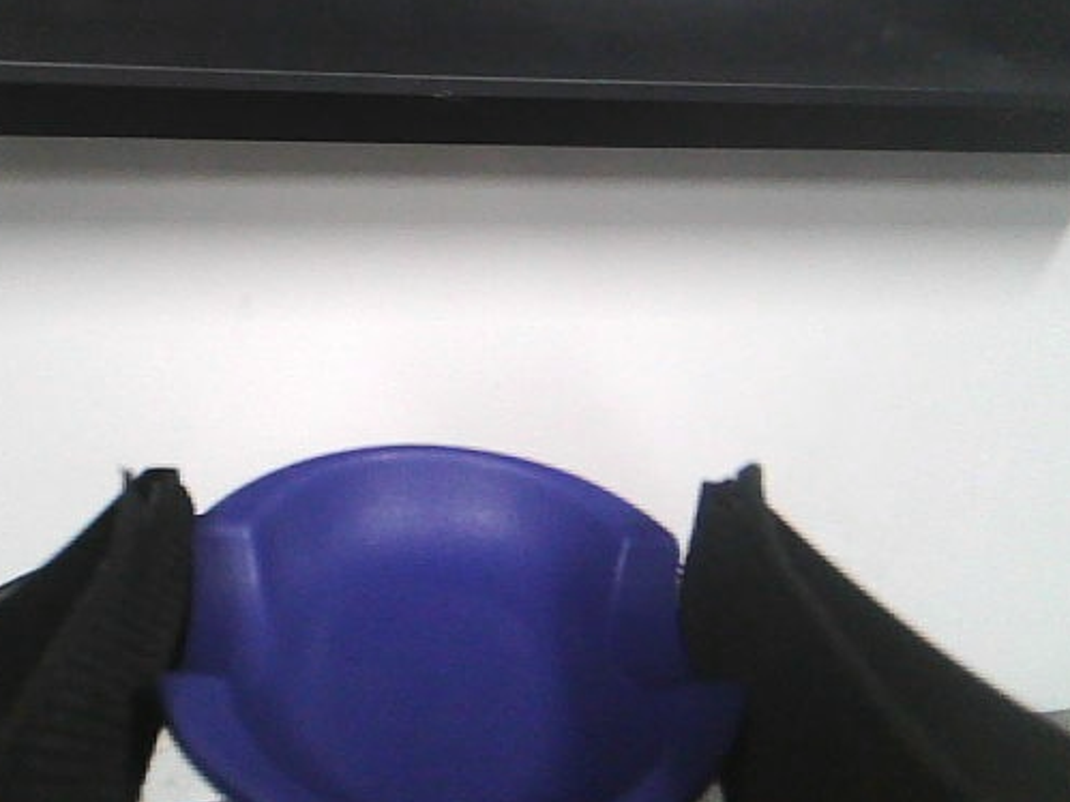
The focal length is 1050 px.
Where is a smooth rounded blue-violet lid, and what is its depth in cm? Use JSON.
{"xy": [432, 625], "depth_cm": 11.9}
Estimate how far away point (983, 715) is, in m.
0.074
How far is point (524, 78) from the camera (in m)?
0.342
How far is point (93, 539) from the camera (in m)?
0.094
